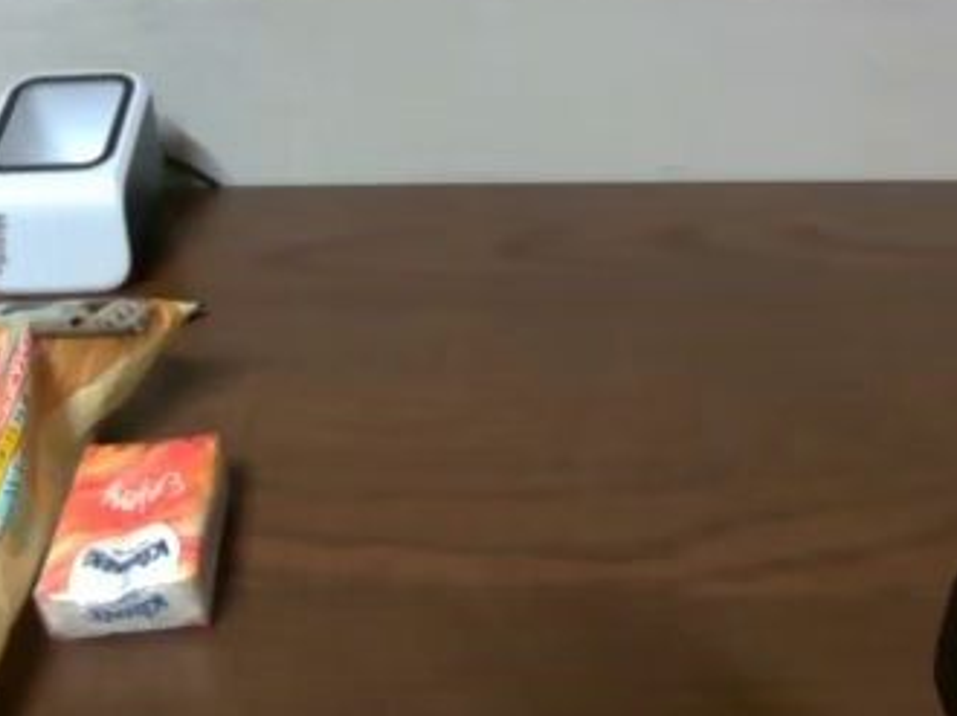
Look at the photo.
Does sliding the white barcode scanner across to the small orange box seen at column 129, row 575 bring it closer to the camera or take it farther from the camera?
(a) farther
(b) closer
b
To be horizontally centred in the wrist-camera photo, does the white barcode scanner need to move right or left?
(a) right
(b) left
a
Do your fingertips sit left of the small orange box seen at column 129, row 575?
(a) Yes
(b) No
b
